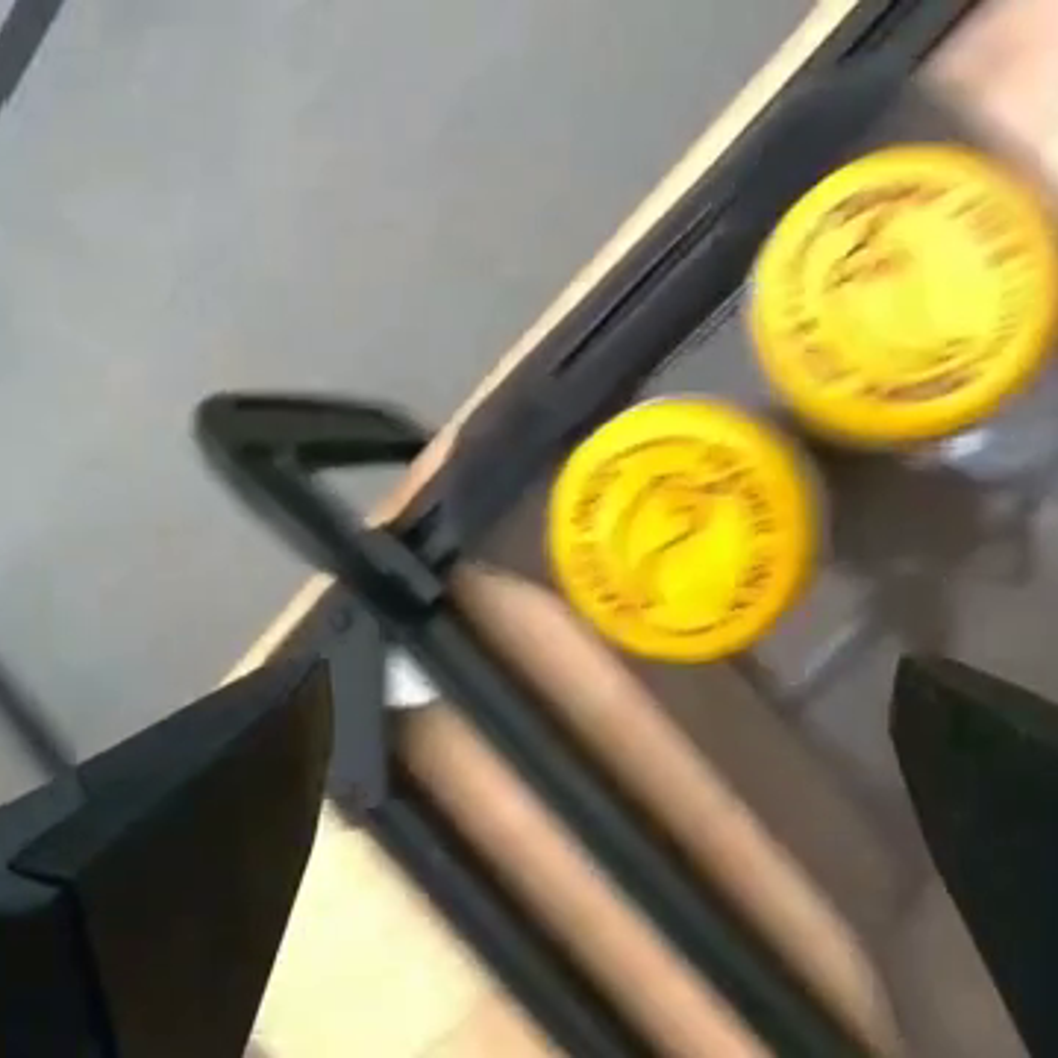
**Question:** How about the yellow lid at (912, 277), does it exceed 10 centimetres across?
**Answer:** no

